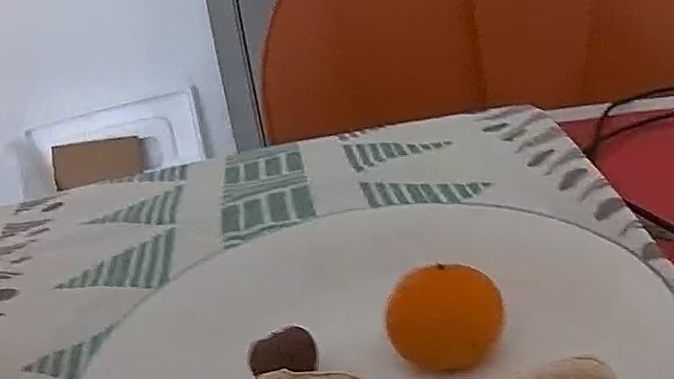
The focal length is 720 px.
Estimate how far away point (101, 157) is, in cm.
161.8
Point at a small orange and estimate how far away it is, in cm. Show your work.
Pixel: (443, 318)
Opposite edges: (385, 318), (504, 318)
Span in pixels = 504 - 385 = 119 px
Actual span ≈ 4.3 cm
Depth = focal length × actual span / span in pixels = 720 × 4.3 / 119 = 26.0 cm
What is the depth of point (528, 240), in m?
0.284
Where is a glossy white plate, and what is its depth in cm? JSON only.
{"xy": [171, 366], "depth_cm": 25.3}
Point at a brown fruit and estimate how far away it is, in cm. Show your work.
Pixel: (289, 348)
Opposite edges: (249, 353), (316, 347)
Span in pixels = √((316 - 249)² + (353 - 347)²) = 67 px
Actual span ≈ 2.5 cm
Depth = focal length × actual span / span in pixels = 720 × 2.5 / 67 = 26.9 cm
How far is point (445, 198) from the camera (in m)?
0.408
